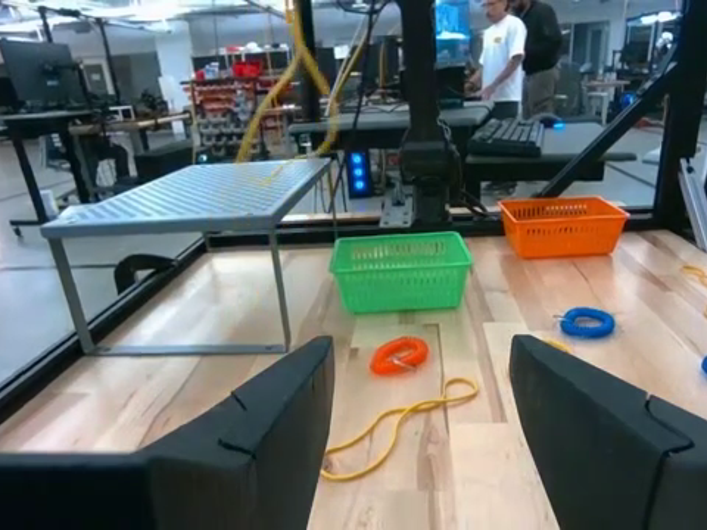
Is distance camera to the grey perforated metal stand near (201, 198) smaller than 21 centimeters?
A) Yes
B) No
B) No
